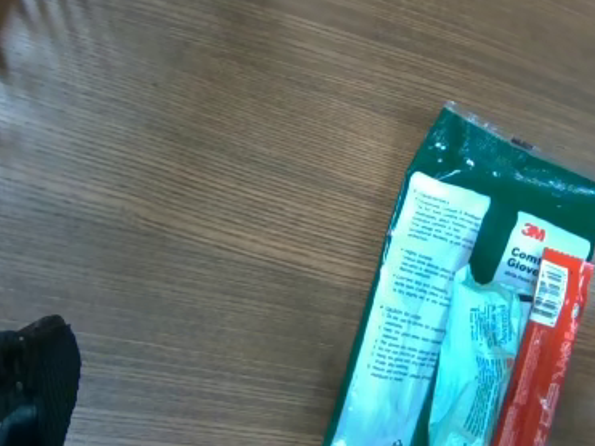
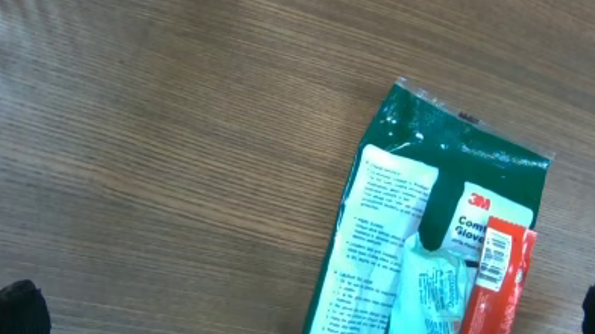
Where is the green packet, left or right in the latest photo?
right

